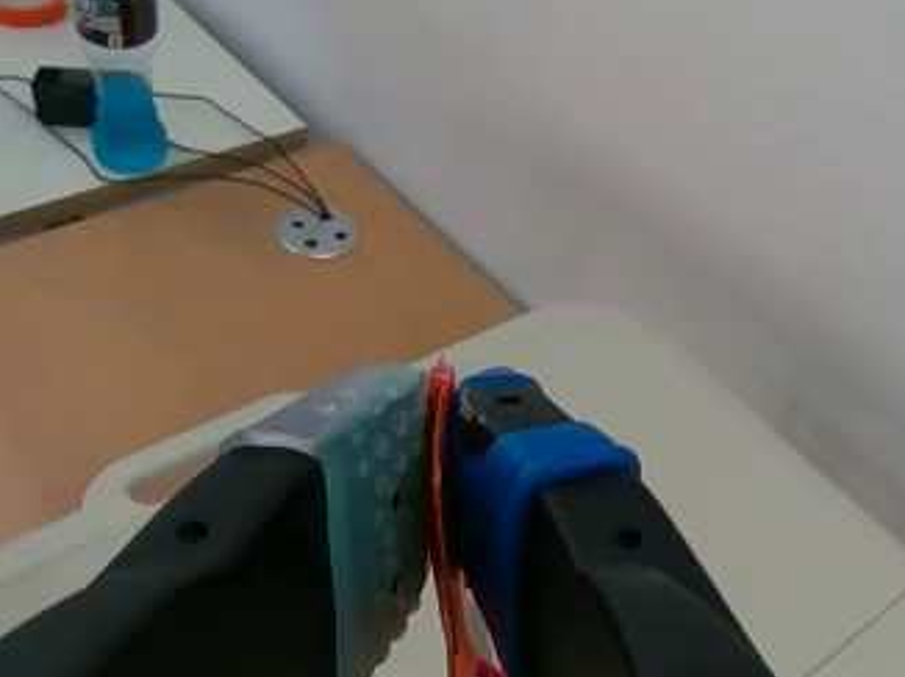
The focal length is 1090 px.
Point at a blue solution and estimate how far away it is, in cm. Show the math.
Location: (126, 123)
Edge pixels: (129, 73), (129, 176)
Size in pixels = 176 - 73 = 103 px
Real size ≈ 9.4 cm
Distance from the camera = focal length · real size / size in pixels = 1090 · 9.4 / 103 = 99.5 cm
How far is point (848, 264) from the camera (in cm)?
71.2
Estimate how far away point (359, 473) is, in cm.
10.9
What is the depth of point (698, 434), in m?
0.625
